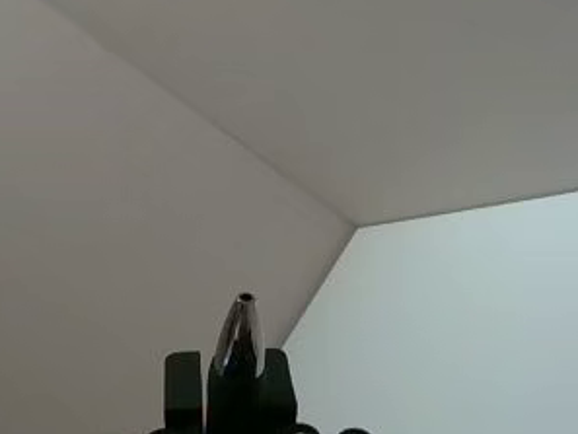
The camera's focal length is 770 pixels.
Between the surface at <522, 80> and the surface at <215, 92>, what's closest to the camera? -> surface at <522, 80>
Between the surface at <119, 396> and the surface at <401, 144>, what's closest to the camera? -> surface at <401, 144>
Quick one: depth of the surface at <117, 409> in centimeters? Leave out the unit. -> 76.6
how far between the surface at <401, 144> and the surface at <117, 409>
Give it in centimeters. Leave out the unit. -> 39.1
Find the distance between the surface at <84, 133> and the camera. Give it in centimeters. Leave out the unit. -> 76.4
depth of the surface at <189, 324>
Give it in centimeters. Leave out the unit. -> 79.8
